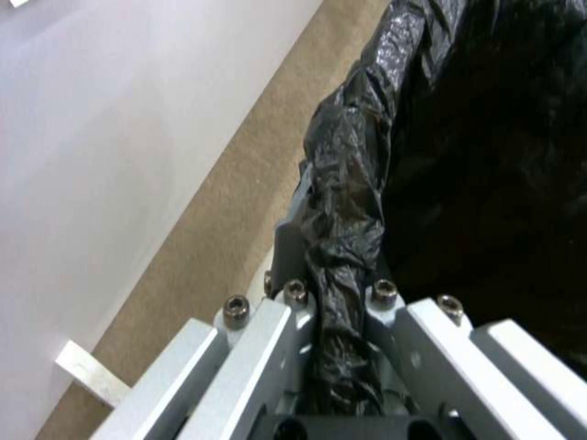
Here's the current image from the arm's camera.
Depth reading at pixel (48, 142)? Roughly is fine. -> about 23 centimetres
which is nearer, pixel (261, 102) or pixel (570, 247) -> pixel (570, 247)
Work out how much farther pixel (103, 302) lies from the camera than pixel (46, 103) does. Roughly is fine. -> about 20 centimetres
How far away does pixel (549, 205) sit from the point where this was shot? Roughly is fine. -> about 19 centimetres
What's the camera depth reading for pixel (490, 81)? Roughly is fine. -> about 17 centimetres
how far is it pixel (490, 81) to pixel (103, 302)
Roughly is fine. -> about 47 centimetres
